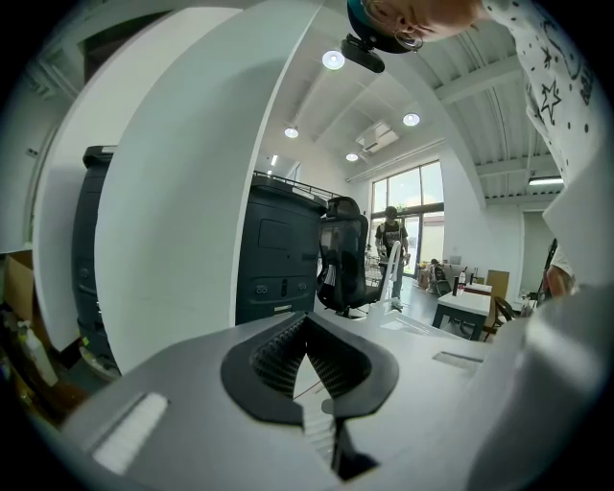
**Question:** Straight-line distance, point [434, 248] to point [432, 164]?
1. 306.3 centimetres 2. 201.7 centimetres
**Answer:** 1

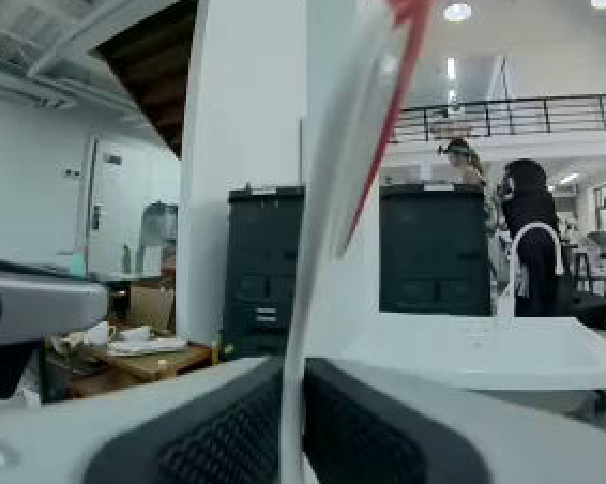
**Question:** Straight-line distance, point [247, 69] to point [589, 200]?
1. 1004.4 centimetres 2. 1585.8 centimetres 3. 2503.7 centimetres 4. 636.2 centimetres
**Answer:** 4

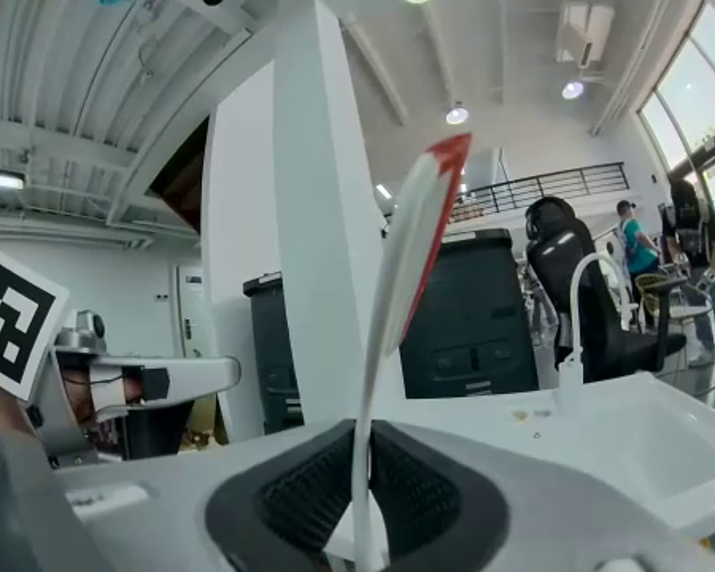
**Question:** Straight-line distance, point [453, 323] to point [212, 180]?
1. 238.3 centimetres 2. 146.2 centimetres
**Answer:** 2

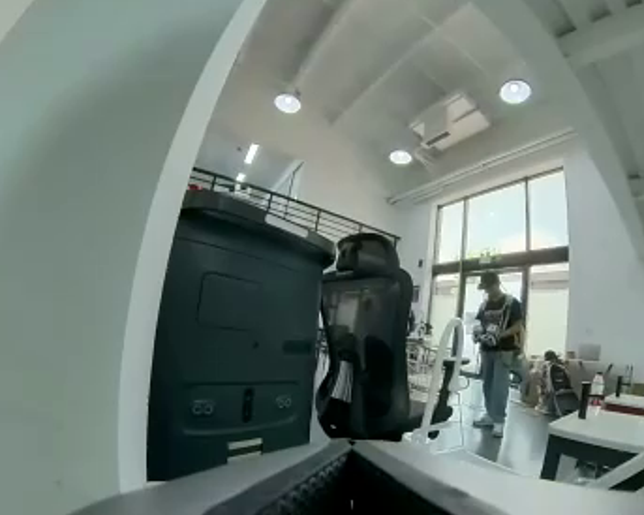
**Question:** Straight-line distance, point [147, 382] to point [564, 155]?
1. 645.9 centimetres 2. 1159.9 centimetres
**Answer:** 1

